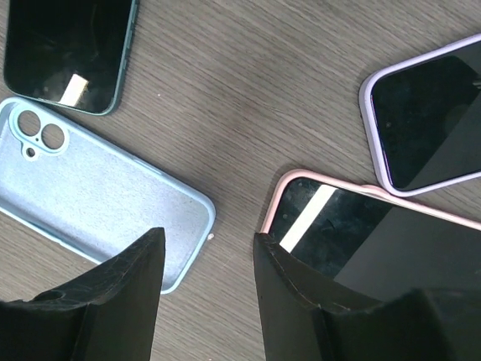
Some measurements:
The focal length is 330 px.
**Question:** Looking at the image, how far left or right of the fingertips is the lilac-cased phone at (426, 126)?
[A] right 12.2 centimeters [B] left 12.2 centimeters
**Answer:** [A]

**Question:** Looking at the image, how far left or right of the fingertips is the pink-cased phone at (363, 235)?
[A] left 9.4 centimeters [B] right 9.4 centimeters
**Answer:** [B]

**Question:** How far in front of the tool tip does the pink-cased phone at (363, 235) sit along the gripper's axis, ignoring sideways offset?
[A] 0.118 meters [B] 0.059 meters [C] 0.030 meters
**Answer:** [C]

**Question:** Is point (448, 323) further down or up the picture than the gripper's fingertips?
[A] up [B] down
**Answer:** [B]

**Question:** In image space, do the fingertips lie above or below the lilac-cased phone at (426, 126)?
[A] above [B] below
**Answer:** [B]

